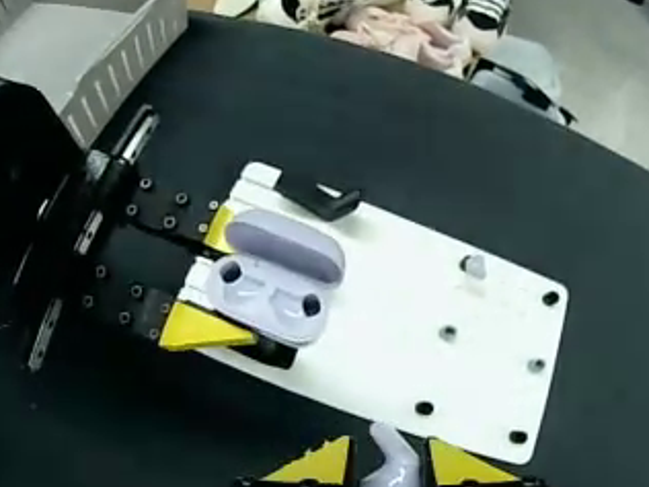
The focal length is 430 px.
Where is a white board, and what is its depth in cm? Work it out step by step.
Location: (385, 358)
Endpoints: (348, 411), (419, 227)
Size in the image = √((419 - 348)² + (411 - 227)²) = 197 px
True size ≈ 15.7 cm
Depth = focal length · true size / size in the image = 430 · 15.7 / 197 = 34.3 cm
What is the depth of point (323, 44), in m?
0.414
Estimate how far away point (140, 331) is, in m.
0.149
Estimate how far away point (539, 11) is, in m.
1.758
